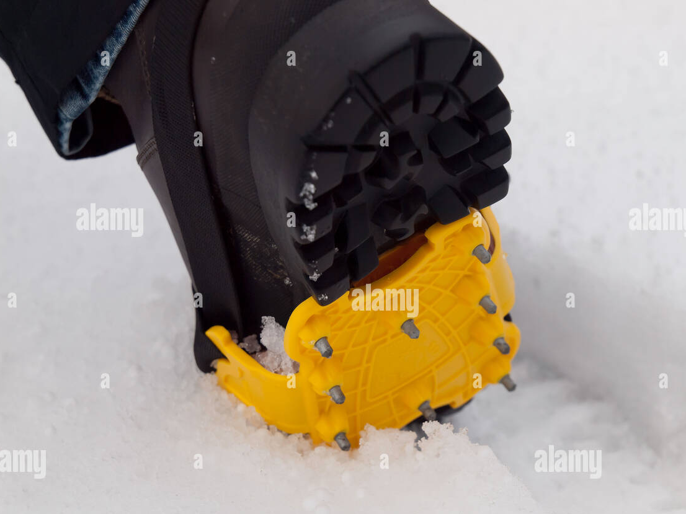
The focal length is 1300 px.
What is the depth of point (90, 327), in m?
0.620
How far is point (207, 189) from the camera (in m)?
0.525
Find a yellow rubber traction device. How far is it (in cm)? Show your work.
Position in the image: (387, 343)
Opposite edges: (257, 408), (511, 278)
Span in the image = sqrt((511 - 257)**2 + (408 - 278)**2) = 285 px
True span ~ 12.0 cm
Depth = focal length * true span / span in the image = 1300 * 12.0 / 285 = 54.7 cm
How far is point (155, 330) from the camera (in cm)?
61.6
